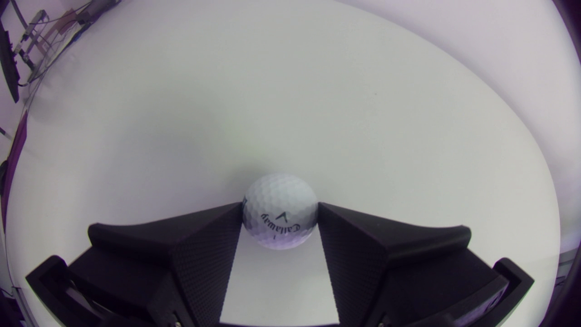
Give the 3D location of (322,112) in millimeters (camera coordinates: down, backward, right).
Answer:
(-35, -175, 34)

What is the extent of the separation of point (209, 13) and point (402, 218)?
35.6 cm

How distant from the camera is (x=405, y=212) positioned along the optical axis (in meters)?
0.139

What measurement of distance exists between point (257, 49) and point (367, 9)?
211 millimetres

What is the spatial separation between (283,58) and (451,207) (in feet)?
0.728

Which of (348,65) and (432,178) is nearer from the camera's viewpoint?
(432,178)

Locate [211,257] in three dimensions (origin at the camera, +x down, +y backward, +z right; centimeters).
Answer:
(4.7, -8.2, -3.2)

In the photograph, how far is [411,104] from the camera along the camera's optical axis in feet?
0.586

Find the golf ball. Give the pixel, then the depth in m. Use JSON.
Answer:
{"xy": [280, 210], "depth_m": 0.120}

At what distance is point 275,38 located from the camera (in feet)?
0.712

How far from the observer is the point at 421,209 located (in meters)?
0.139

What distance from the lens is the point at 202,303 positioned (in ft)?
0.217

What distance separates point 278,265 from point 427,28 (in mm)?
376

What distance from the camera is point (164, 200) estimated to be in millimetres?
147

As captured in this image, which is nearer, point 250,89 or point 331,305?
point 331,305

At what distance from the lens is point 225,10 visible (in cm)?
25.4

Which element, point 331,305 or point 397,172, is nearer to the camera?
point 331,305

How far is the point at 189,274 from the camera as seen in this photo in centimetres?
5.8
